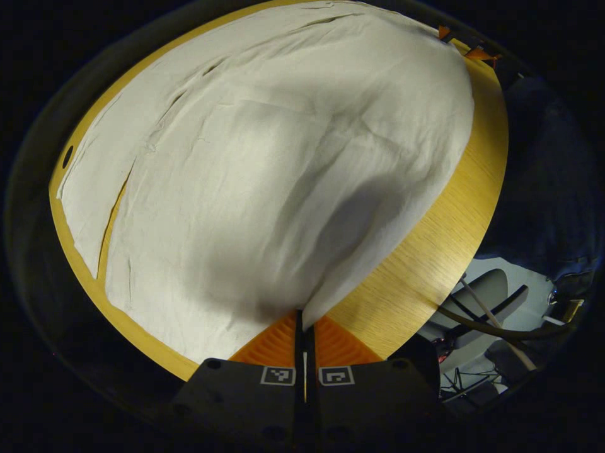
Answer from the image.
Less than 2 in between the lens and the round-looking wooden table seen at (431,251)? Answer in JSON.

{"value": false}

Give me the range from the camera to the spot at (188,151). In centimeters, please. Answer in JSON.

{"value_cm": 13.0}

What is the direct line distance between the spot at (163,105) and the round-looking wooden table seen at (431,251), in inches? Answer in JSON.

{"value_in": 11.0}

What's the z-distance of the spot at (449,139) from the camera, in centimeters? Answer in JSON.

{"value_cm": 11.7}

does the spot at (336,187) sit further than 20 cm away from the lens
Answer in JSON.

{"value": false}

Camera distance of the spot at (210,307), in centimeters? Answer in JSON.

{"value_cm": 13.2}

